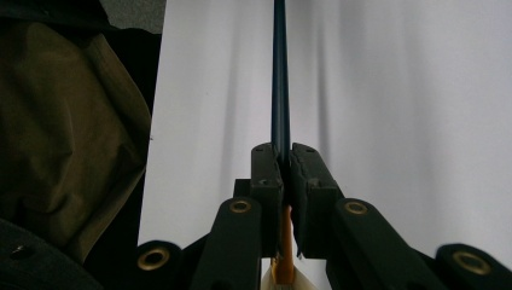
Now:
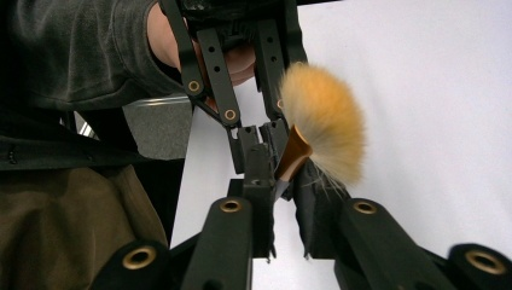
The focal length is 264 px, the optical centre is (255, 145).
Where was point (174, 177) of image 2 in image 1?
[155, 49]
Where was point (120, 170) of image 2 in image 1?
[89, 40]
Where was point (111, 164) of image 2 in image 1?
[76, 28]
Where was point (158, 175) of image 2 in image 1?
[136, 46]
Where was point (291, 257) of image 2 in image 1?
hidden
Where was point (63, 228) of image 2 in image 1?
[28, 95]
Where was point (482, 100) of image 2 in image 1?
out of view
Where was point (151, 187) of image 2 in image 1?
[128, 59]
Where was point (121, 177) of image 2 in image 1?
[91, 46]
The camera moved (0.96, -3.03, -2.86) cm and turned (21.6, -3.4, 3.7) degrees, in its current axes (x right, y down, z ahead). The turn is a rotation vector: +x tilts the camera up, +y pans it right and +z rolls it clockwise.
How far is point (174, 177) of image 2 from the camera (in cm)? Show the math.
Same point in image 1: (155, 49)
Lens distortion: small
With the camera's turn undone = (155, 49) rotated by (-21.6, 3.4, -3.7) degrees = (175, 159)
Disparity in y = 159 - 177 = -18 px
Pixels from centre = 159 - 145 = 14 px
Depth = (focal length · move down - pixels from centre · move ahead) / disparity = (264 · (-3.03) - 14 · (-2.86)) / (-18) = (-799.92 - (-40.04)) / (-18) = -759.88 / (-18) = 42.2 cm
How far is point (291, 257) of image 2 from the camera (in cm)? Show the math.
Same point in image 1: hidden, so can't triangulate
Depth ≈ 22.1 cm
